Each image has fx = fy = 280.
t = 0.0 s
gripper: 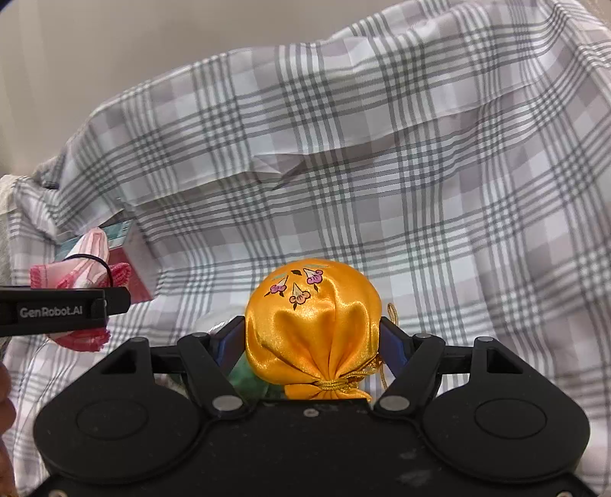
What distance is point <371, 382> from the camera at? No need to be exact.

Around 224 mm.

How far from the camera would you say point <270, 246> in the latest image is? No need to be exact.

Around 341 mm.

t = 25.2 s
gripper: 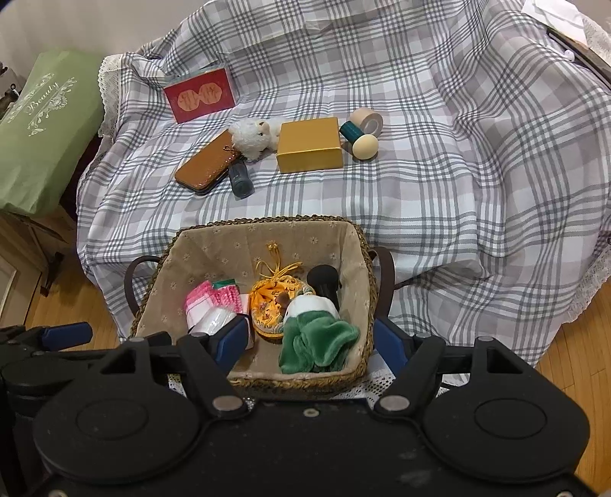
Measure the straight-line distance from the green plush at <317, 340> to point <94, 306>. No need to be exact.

Around 1278 mm.

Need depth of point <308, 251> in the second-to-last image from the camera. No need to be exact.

Around 337 mm.

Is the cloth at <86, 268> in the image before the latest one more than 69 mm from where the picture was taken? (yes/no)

Yes.

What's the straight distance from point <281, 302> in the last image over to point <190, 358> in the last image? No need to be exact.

Around 211 mm.

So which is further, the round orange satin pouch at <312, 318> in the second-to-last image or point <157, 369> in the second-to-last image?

The round orange satin pouch at <312, 318> in the second-to-last image.

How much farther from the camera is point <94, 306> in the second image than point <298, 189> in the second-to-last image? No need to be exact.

709 mm.

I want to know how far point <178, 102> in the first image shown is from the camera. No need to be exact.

Around 252 mm.

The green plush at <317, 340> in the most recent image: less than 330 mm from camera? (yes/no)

Yes.

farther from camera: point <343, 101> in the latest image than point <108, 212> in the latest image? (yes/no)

Yes.

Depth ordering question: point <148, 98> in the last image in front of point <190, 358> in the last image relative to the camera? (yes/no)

No.

